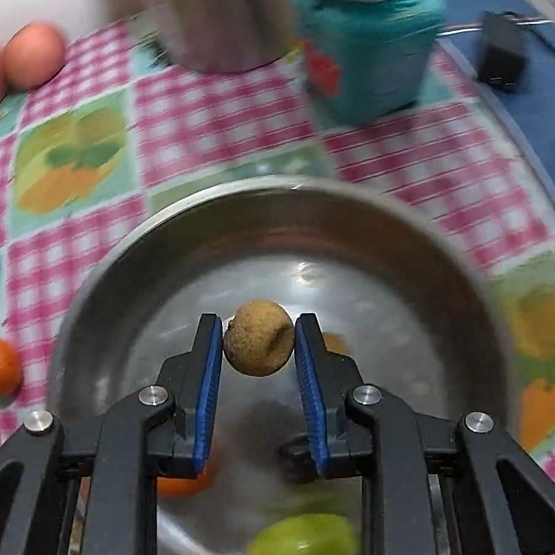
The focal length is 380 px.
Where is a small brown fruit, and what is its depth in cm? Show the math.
Pixel: (260, 337)
Opposite edges: (243, 373), (277, 304)
Size in pixels = √((277 - 243)² + (373 - 304)²) = 77 px
Real size ≈ 2.6 cm
Depth = focal length · real size / size in pixels = 380 · 2.6 / 77 = 12.8 cm
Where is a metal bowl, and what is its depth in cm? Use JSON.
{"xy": [345, 253], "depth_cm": 19.9}
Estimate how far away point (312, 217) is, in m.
0.20
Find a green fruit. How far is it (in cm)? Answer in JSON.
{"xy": [297, 541], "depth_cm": 11.9}
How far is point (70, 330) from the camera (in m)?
0.18
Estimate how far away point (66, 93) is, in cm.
31.5
